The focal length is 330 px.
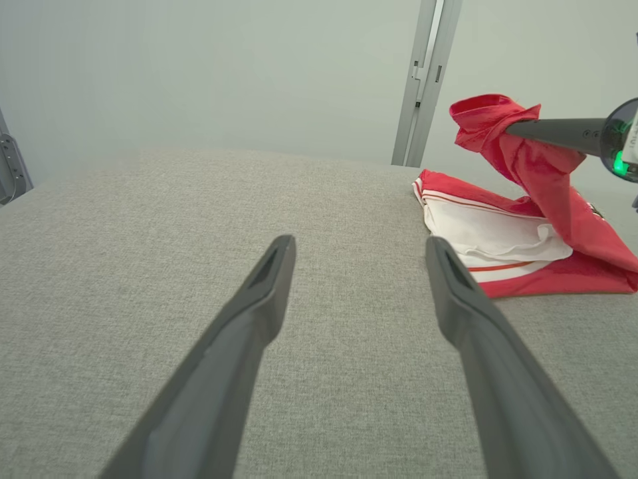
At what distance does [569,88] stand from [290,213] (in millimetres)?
792

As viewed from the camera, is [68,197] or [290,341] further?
[68,197]

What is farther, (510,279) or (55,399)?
(510,279)

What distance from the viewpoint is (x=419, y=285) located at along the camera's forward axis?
275 mm

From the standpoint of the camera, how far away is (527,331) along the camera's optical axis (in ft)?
0.793

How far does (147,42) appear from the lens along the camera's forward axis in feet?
2.381

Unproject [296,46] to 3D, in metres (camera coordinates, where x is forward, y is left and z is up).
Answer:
(0.706, 0.051, 0.429)

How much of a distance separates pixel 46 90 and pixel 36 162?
0.218 meters

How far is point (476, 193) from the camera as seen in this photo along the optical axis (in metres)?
0.368

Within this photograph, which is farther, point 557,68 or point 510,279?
point 557,68

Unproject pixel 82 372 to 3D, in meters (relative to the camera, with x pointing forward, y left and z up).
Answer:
(0.212, 0.146, -0.082)

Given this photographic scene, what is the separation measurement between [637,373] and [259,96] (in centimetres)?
80.5

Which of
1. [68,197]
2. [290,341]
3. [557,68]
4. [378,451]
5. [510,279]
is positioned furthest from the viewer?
[557,68]

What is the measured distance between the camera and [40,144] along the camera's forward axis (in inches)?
34.79

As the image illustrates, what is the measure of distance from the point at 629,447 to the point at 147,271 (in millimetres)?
367

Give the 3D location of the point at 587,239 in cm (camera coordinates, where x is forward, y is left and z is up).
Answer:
(28.4, -25.7, 0.0)

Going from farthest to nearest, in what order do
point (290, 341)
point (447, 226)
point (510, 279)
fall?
1. point (447, 226)
2. point (510, 279)
3. point (290, 341)

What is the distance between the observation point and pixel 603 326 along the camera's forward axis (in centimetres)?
24.8

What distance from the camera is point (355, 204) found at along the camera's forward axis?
37.7cm

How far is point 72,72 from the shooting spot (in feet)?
2.540

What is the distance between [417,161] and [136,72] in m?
0.707

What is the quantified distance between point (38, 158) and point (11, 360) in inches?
37.09

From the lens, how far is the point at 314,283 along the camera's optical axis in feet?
0.891
